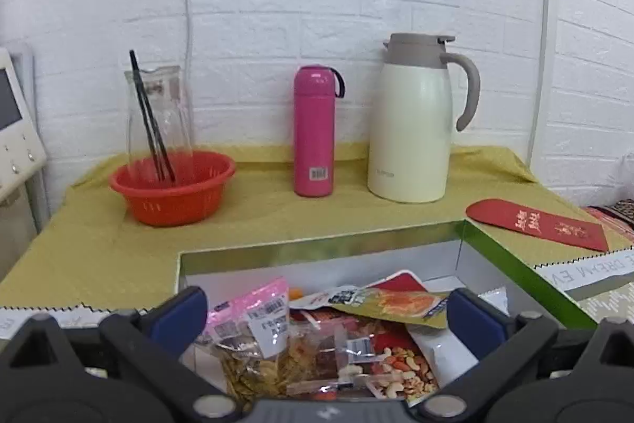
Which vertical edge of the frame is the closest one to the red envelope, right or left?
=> right
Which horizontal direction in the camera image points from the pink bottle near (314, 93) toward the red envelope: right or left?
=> right
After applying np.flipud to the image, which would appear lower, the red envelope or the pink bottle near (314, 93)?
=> the pink bottle
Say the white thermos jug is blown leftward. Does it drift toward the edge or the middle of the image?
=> the middle
